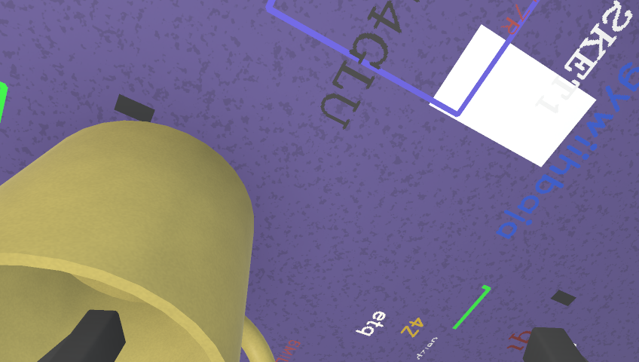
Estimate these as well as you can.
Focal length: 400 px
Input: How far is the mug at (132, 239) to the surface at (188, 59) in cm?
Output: Somewhere around 8 cm.
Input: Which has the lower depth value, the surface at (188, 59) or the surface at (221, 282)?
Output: The closer one is the surface at (221, 282).
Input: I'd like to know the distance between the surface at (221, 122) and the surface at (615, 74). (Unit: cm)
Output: They're about 16 cm apart.
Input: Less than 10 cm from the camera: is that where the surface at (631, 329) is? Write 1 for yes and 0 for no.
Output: 0
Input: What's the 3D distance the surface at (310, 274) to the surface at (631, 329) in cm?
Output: Roughly 19 cm.
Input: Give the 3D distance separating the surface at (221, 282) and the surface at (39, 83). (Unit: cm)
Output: Estimated: 10 cm.
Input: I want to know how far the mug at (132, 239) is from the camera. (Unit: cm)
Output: It's 9 cm away.
